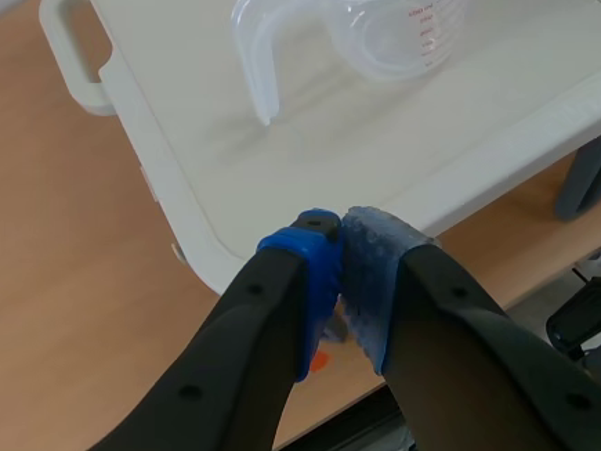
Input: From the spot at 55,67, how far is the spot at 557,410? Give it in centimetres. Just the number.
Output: 74.6
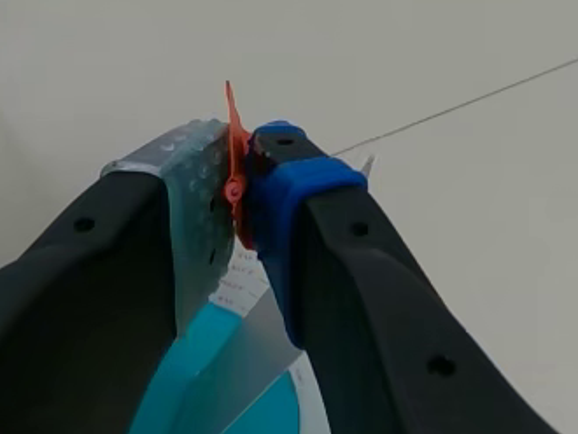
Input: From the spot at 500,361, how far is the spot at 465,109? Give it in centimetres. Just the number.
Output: 13.8
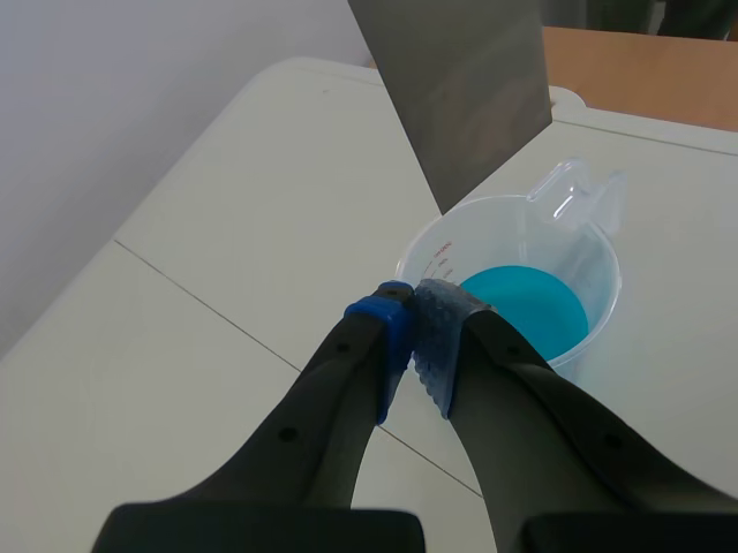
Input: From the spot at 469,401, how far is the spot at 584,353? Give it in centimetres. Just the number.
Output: 18.9
